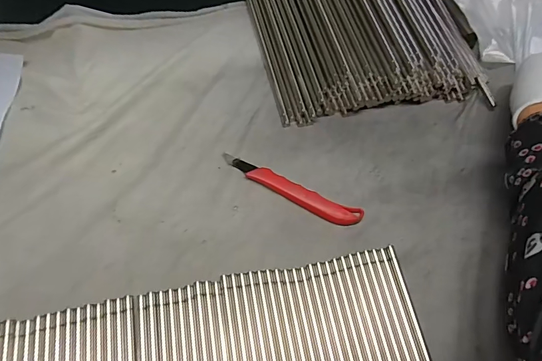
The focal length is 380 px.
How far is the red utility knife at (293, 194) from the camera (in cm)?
38.8
